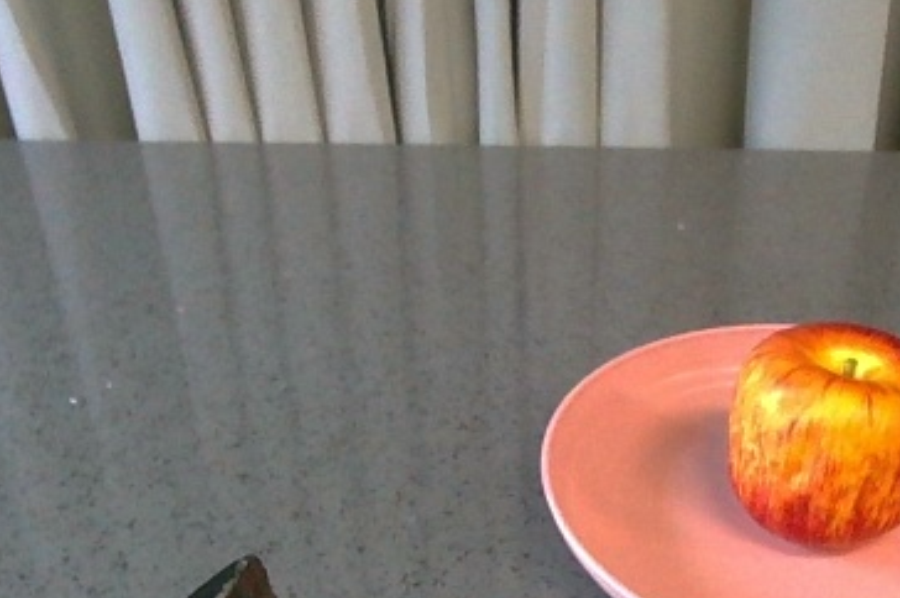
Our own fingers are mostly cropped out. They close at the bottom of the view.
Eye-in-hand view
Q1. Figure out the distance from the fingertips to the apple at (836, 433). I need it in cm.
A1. 20.0 centimeters

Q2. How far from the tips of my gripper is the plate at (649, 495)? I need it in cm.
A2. 24.9 centimeters

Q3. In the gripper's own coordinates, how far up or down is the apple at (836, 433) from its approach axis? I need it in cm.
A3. 9.4 centimeters down

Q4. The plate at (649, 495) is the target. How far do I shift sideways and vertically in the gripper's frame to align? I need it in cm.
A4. 1.5 centimeters to the right, then 14.5 centimeters down

